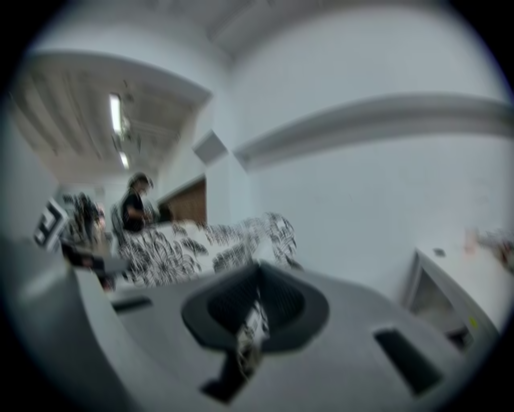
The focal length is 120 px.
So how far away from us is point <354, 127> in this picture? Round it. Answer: That's 20 in.
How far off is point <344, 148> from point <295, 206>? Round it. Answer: My estimate is 18 in.
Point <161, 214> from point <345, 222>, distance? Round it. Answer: Approximately 117 in.
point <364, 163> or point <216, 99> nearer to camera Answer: It's point <364, 163>.
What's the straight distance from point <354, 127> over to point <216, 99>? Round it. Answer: roughly 42 in
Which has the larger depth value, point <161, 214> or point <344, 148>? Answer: Point <161, 214> is deeper.
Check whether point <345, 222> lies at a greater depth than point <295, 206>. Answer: no
